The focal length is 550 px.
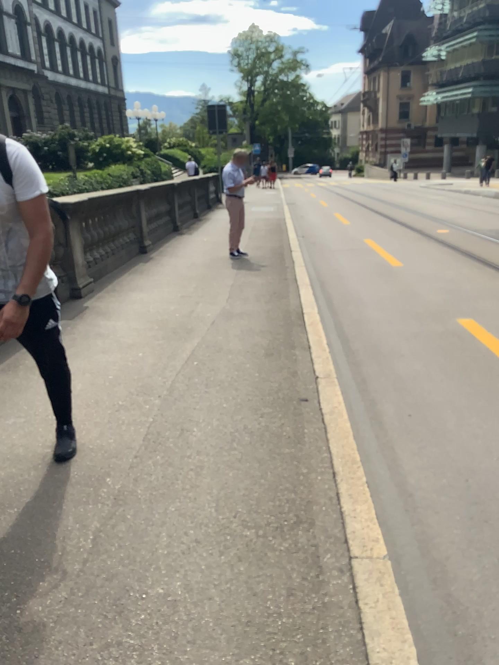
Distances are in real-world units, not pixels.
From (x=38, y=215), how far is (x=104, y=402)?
1.41 metres

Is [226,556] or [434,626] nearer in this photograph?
[434,626]

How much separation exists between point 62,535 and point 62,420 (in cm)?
70

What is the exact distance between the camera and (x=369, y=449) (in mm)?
2990

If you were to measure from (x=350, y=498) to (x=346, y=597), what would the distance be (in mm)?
589

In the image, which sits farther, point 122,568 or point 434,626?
point 122,568

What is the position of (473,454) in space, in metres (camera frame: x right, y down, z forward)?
(1.19, 0.68, 2.89)

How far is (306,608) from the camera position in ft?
5.98

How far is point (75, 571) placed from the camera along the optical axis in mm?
1988

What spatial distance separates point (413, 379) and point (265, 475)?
5.62ft

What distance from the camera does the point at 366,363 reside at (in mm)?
4223

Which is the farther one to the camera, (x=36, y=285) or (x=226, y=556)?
(x=36, y=285)

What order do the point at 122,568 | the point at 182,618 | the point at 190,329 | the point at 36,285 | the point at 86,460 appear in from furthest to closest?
the point at 190,329 → the point at 86,460 → the point at 36,285 → the point at 122,568 → the point at 182,618

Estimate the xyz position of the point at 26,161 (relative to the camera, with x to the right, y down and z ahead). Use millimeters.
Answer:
(-893, -659, 2199)

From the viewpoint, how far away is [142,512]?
2324 mm

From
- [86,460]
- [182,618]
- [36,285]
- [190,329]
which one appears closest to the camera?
[182,618]

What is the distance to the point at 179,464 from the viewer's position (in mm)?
2682

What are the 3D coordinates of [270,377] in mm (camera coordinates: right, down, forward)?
(150, 353, 3754)

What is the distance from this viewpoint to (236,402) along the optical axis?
336 centimetres

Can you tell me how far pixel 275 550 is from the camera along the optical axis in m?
2.08

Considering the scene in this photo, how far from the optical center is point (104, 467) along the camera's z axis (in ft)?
8.71

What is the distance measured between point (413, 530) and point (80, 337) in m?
3.19

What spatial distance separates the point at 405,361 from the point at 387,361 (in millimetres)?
135
